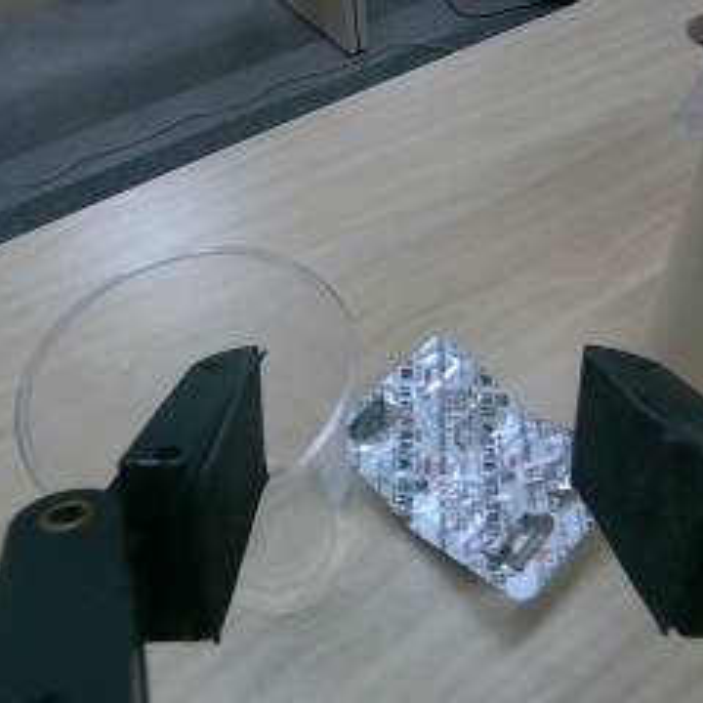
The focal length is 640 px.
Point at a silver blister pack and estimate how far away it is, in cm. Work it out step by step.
Location: (473, 470)
Edge pixels: (371, 390), (575, 543)
Size in the image = √((575 − 371)² + (543 − 390)²) = 255 px
True size ≈ 7.8 cm
Distance = focal length × true size / size in the image = 640 × 7.8 / 255 = 19.6 cm
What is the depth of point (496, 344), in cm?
24.2
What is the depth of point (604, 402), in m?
0.093
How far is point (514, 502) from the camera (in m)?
0.187
